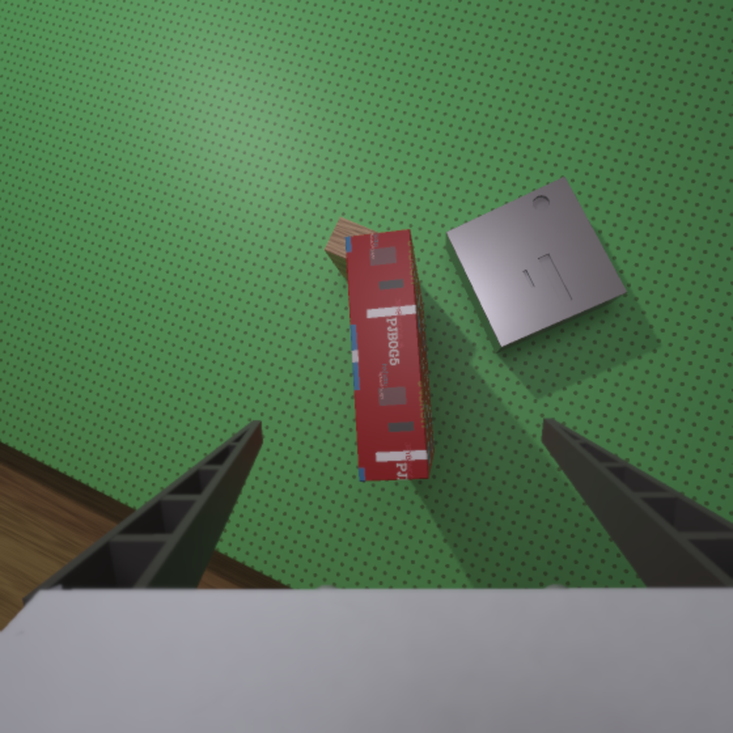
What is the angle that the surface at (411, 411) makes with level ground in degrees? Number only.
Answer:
0
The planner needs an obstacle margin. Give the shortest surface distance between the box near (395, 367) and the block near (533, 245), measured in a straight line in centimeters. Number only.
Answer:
5.4
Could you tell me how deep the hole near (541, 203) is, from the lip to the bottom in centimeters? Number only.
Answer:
0.5
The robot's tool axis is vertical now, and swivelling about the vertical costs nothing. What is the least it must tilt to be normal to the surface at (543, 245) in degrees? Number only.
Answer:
0
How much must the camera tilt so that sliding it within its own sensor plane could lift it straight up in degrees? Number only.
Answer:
79
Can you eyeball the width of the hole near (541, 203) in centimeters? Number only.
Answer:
1.8
